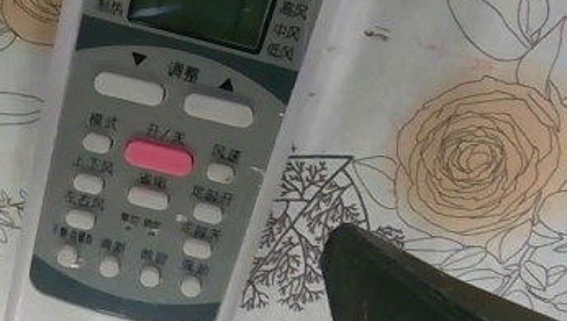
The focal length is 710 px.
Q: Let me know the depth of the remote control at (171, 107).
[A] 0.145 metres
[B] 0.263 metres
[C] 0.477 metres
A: [A]
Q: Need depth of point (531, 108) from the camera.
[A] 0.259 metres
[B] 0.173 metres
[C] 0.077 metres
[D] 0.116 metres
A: [B]
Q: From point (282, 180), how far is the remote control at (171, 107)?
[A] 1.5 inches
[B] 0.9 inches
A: [A]
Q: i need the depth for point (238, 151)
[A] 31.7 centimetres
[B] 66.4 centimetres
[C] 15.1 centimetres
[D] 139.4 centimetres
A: [C]
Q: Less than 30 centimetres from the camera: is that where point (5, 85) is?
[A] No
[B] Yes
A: [B]
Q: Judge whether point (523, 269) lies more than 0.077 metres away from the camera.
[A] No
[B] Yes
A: [B]
